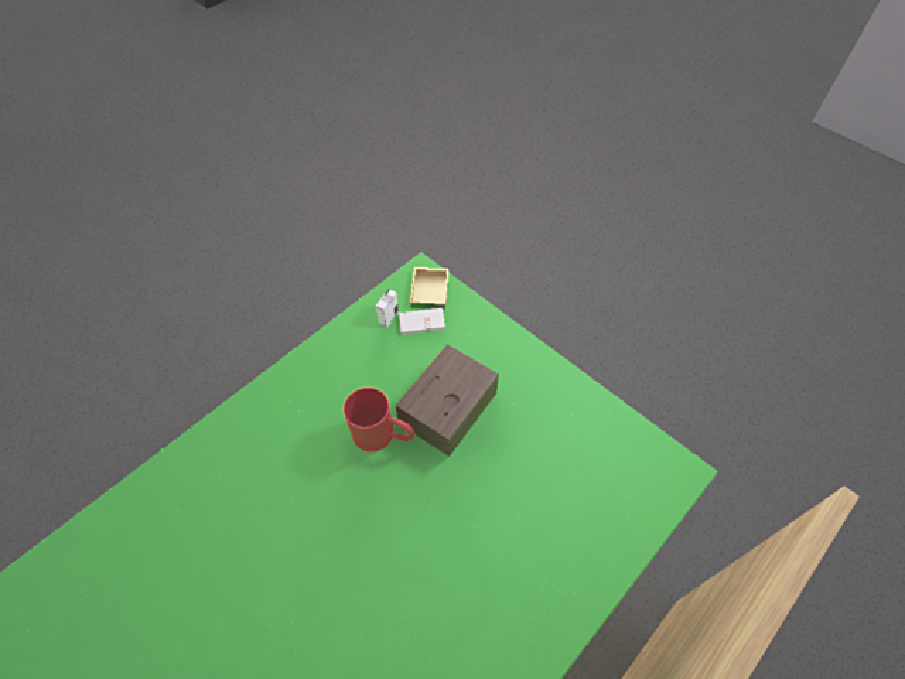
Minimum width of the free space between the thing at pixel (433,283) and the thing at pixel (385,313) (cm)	2.4
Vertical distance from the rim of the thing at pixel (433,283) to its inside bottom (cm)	1.8
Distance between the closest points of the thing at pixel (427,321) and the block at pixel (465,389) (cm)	7.1
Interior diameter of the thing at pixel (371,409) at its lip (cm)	6.6
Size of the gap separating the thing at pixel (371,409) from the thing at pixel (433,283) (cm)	22.6
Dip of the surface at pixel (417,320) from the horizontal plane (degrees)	0
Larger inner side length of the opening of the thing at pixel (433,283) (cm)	7.9
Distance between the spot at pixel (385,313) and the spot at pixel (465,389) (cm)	22.1
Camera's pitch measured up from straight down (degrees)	34
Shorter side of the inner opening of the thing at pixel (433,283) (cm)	6.1
